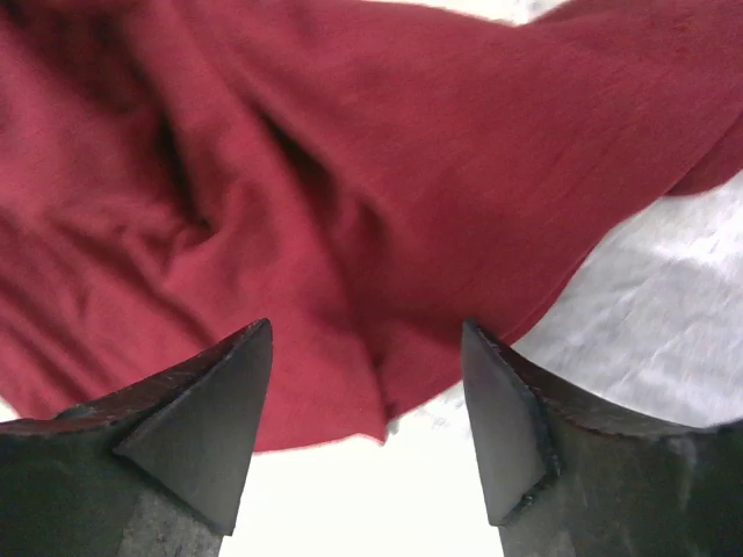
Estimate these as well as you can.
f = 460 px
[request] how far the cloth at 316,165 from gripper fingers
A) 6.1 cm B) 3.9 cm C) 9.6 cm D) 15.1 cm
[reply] A)
